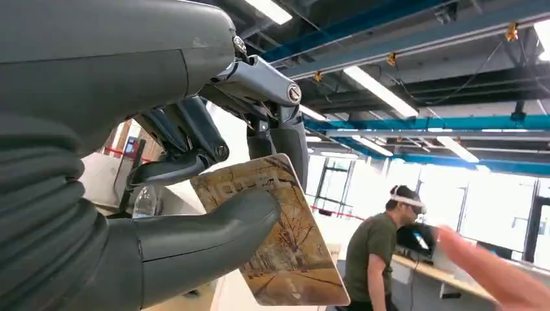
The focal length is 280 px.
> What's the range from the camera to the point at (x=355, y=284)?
1.59 m
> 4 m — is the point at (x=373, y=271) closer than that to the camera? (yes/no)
yes
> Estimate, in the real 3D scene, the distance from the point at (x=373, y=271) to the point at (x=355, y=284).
0.16 m
